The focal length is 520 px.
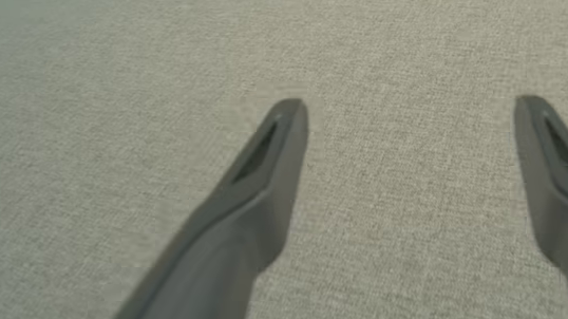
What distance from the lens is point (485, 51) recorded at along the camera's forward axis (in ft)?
0.845

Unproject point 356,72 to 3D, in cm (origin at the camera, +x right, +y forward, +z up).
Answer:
(3.8, 27.4, 4.6)

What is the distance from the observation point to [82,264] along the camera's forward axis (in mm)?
244

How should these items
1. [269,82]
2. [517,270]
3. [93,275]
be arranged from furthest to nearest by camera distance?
1. [269,82]
2. [93,275]
3. [517,270]

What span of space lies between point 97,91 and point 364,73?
6.40 inches

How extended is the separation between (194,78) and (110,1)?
16.7 cm

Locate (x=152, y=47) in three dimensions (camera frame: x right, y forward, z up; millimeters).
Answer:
(-84, 355, 74)

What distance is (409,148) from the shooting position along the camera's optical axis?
0.226 m

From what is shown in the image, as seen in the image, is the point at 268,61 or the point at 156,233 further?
the point at 268,61

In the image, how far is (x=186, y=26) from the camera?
364 millimetres

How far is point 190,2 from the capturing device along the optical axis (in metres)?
0.393

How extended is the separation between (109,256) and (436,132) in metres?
0.147

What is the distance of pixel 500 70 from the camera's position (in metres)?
0.243

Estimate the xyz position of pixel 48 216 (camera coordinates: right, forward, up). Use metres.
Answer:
(-0.105, 0.270, -0.024)

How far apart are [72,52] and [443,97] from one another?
0.260m

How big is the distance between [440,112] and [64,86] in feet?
0.771

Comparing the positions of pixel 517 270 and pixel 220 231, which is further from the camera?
pixel 517 270

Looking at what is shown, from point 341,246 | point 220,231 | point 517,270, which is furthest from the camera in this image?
point 341,246

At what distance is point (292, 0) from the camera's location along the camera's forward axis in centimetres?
35.8

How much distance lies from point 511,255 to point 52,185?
0.218 meters

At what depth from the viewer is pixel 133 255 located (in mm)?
237

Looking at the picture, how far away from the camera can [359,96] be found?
259 mm

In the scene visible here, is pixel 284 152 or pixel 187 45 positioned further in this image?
pixel 187 45
